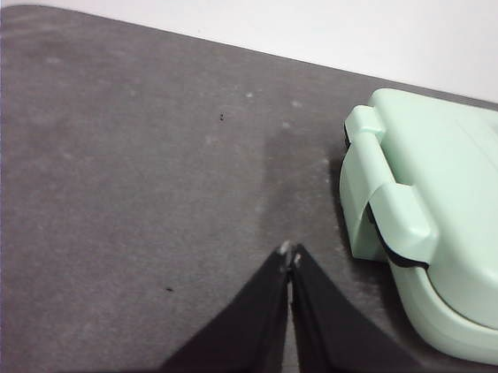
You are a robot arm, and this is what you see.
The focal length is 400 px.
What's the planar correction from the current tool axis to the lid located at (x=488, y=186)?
Right: 13.2cm, then down: 3.9cm.
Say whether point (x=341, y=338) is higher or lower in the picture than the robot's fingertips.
Lower.
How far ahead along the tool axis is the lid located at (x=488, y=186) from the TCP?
14.3cm.
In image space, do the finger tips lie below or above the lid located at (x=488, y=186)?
Below.
